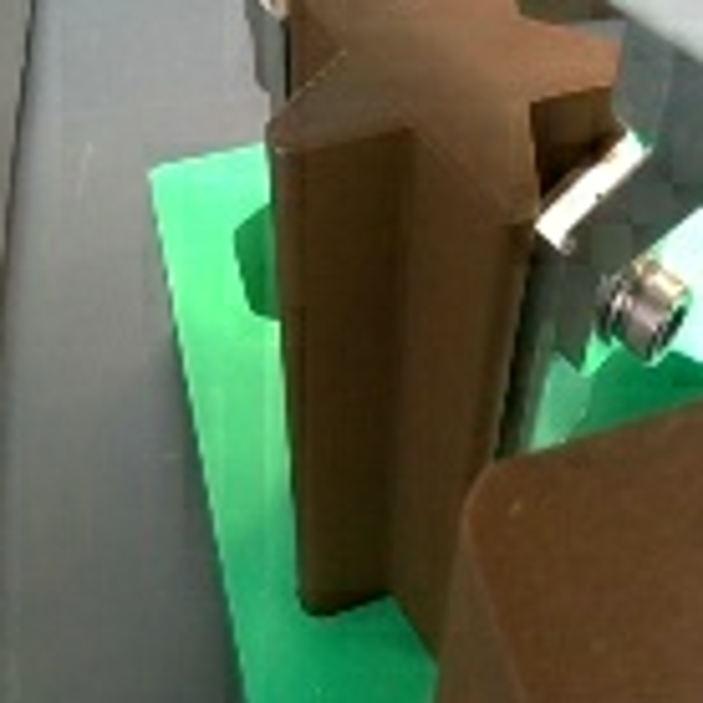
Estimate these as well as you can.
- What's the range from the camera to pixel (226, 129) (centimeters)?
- It's 35.8 cm away.
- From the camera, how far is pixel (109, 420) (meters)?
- Looks like 0.265 m.
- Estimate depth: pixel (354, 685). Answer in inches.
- It's about 6.4 in away.
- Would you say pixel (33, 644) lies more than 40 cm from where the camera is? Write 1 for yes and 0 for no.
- 0
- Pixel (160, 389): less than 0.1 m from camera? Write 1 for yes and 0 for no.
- 0
